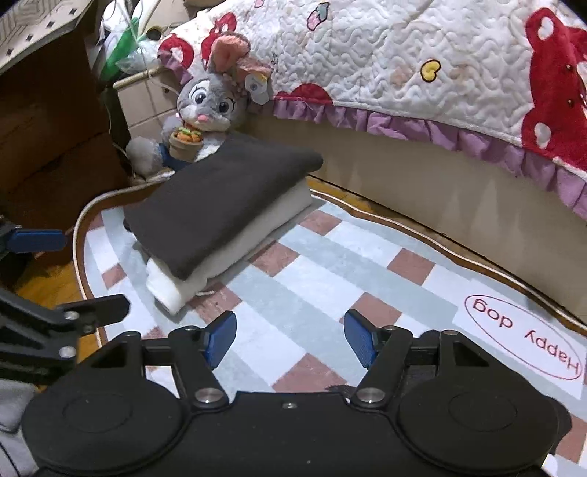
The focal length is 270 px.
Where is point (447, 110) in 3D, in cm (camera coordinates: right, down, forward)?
(24.9, -23.7, 34.0)

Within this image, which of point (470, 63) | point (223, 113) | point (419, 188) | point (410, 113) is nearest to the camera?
point (470, 63)

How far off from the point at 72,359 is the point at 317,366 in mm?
305

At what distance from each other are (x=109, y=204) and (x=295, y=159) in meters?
0.483

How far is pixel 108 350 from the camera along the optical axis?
0.239ft

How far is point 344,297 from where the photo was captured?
42.7 centimetres

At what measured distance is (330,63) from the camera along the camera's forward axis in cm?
45.1

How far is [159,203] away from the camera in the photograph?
0.495 m

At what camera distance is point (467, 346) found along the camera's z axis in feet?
0.251

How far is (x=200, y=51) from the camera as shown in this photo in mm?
665

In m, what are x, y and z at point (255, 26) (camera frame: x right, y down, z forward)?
(-0.094, -0.615, 0.529)

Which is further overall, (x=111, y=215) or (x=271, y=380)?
(x=111, y=215)

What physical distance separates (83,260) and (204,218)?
13.33 inches

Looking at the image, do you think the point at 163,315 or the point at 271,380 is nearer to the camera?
the point at 271,380

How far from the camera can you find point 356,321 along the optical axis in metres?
0.115

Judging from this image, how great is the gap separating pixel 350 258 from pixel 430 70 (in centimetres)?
35.9

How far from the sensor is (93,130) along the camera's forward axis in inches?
18.64
